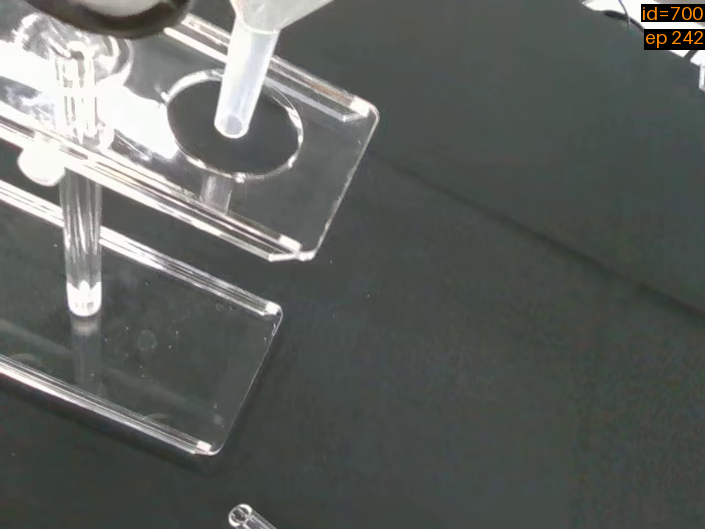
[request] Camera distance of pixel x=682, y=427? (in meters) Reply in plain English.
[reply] 0.460 metres.
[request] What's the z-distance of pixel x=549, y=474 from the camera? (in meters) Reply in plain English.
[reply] Its depth is about 0.409 metres.
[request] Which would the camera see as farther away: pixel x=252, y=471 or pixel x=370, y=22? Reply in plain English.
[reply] Pixel x=370, y=22, by depth.
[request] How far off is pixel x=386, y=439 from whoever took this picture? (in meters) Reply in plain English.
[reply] 0.388 metres.
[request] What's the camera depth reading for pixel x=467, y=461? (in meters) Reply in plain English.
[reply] Around 0.397 metres.
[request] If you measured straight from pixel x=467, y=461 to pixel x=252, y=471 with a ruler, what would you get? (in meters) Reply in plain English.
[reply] roughly 0.127 metres
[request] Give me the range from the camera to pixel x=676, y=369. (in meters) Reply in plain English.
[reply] That's 0.485 metres.
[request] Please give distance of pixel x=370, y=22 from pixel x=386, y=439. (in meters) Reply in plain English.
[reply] Roughly 0.363 metres.
